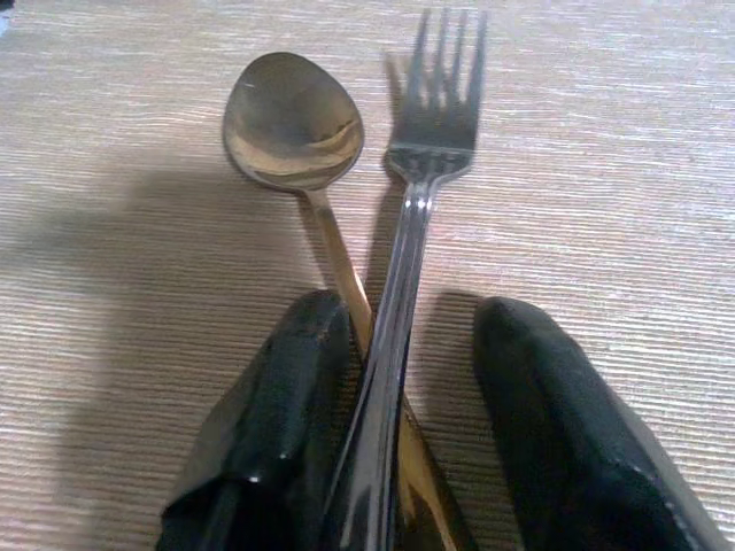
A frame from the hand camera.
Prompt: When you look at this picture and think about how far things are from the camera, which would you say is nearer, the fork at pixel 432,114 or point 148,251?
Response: point 148,251

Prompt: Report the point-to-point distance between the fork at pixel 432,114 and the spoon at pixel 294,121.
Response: 1.7 in

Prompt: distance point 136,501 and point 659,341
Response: 4.4 in

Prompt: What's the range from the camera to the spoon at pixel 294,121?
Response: 5.7 in

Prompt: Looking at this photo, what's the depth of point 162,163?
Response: 5.6 in

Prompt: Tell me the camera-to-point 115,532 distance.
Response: 3.3 in

